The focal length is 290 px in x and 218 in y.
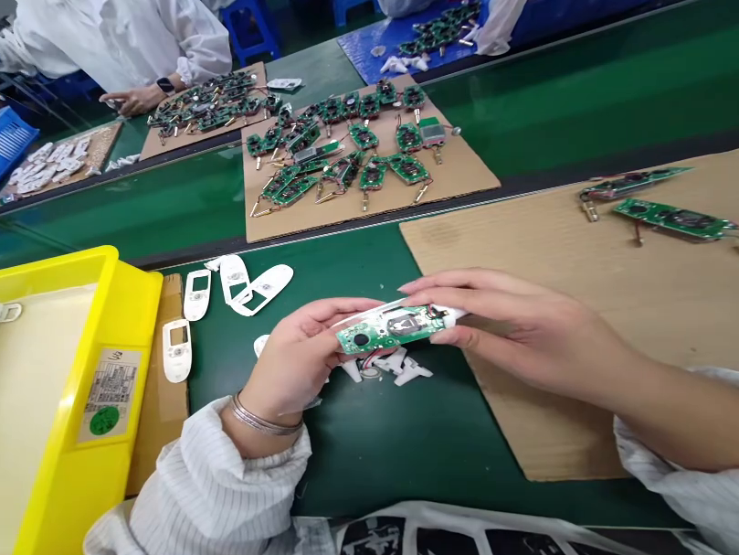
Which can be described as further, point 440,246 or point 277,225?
point 277,225

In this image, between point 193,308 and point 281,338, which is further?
point 193,308

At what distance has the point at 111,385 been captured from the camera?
23.4 centimetres

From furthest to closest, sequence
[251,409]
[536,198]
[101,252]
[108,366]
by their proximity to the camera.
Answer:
[536,198] > [101,252] > [108,366] > [251,409]

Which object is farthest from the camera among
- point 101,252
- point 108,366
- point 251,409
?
point 101,252

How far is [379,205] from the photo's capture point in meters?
0.366

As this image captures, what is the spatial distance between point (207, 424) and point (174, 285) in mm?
260

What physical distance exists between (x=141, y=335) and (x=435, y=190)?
0.418 m

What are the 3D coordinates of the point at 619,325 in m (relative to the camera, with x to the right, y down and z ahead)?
(0.195, 0.052, 0.288)

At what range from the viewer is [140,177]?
77.6 cm

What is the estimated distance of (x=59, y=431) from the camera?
17.1 centimetres

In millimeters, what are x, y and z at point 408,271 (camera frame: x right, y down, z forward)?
(39, -8, 335)

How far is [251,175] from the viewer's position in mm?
434

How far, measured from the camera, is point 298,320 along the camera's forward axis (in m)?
0.217

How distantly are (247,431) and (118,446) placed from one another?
17.8cm

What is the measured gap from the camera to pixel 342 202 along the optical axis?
0.379 metres

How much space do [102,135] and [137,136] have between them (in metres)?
0.108

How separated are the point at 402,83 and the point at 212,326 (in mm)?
581

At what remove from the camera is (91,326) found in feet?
0.721

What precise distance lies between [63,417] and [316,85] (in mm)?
791

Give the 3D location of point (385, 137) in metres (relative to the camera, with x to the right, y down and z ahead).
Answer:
(0.020, -0.271, 0.436)

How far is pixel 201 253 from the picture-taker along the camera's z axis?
0.373m

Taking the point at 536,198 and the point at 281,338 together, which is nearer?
the point at 281,338
